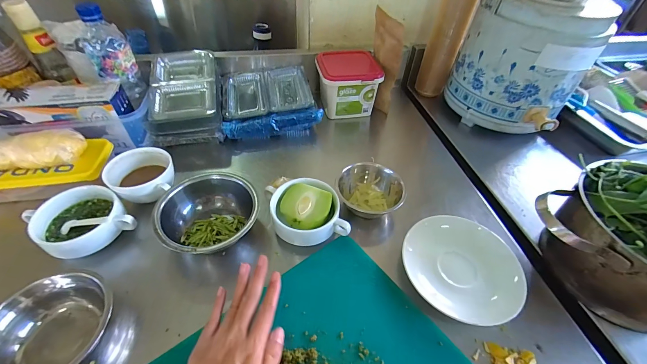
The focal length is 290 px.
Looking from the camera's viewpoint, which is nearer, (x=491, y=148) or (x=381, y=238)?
(x=381, y=238)

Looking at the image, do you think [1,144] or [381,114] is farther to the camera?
[381,114]

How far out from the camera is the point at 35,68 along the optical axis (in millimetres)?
538

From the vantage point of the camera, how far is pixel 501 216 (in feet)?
1.584

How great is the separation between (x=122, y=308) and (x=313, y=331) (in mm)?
246

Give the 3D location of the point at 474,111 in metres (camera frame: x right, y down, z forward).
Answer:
(0.325, -0.151, 0.622)

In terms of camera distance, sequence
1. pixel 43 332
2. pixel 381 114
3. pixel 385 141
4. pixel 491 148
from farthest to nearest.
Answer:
pixel 385 141, pixel 381 114, pixel 491 148, pixel 43 332

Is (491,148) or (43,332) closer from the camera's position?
(43,332)

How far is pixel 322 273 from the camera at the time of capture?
0.392 metres

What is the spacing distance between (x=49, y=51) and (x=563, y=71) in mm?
935

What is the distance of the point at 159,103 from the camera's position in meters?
0.553

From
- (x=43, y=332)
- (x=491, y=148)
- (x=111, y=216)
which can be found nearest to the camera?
(x=43, y=332)

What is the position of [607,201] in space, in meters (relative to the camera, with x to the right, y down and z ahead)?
(0.358, 0.024, 0.363)

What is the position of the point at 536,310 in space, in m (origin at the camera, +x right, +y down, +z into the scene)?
(0.282, 0.169, 0.382)

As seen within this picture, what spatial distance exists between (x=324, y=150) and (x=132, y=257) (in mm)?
440

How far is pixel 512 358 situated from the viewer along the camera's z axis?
13.30 inches

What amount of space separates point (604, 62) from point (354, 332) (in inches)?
41.12

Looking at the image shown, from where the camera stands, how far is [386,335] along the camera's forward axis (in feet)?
1.133

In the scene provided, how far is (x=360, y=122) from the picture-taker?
68.2 cm

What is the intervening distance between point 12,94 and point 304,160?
537 mm

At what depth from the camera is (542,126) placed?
1.821 feet

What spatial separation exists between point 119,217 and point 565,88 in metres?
0.794

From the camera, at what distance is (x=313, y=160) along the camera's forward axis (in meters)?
0.712
